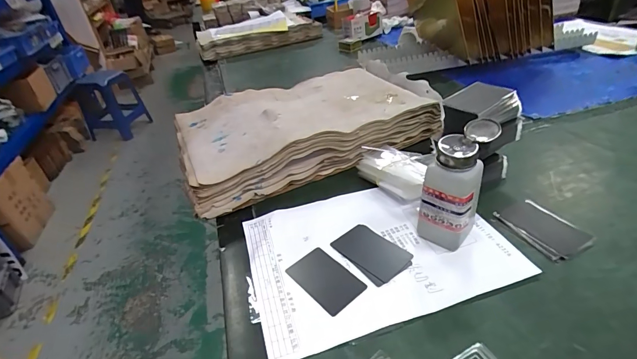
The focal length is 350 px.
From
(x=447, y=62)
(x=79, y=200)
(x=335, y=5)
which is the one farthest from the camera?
(x=79, y=200)

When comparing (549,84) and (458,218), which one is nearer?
(458,218)

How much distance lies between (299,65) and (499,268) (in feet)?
2.923

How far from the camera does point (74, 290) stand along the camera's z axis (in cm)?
136.8

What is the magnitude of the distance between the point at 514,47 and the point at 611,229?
0.549 metres

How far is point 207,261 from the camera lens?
1469 mm

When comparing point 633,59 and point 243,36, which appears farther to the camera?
point 243,36

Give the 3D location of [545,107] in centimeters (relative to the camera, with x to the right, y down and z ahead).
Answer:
(44.4, -14.1, 68.7)

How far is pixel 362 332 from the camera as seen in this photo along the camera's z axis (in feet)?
1.096

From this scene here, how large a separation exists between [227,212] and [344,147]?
200 mm

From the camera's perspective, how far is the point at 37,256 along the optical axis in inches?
59.73

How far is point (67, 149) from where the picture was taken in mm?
2191

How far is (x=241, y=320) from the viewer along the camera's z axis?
1.211 feet

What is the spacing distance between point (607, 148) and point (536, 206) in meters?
0.228

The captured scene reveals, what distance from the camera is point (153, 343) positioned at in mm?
1179

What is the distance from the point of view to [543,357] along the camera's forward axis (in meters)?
0.303

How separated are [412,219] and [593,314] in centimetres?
19.8

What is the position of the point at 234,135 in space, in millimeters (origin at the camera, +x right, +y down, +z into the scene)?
(-132, -69, 541)

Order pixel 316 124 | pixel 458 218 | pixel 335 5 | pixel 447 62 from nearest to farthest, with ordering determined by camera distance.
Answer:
1. pixel 458 218
2. pixel 316 124
3. pixel 447 62
4. pixel 335 5

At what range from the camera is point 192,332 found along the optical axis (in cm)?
120.8

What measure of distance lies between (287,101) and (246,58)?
605 mm

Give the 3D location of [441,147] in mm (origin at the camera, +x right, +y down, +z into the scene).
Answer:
(125, -33, 355)

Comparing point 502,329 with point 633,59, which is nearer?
point 502,329
